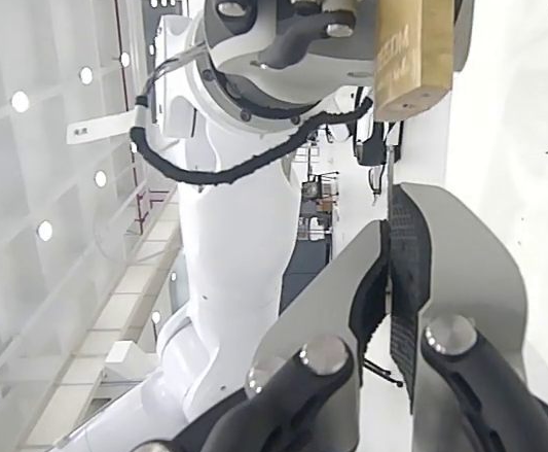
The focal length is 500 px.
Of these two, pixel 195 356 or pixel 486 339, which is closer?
pixel 486 339

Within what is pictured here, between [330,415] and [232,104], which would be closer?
[330,415]

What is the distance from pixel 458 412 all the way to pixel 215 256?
0.325m

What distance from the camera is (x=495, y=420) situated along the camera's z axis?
7.8 cm

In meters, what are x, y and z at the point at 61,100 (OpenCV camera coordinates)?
(-2.634, -1.610, 6.623)

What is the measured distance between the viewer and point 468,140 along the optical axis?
0.493 meters

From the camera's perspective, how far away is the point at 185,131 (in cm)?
35.3

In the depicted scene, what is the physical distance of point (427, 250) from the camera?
0.114 m

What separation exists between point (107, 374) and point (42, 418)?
0.843 meters

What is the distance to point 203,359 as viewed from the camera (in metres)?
0.467

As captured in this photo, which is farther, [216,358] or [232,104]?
[216,358]

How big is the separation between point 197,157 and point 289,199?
87 mm

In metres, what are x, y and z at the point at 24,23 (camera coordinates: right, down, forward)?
(-2.893, -2.393, 6.138)

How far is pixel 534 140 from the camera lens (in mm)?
350

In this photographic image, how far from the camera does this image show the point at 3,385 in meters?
5.880

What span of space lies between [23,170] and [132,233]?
6.036ft

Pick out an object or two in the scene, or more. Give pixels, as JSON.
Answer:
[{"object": "brass padlock", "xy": [414, 20]}, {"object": "key", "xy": [390, 161]}]

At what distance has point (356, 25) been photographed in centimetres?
17.6
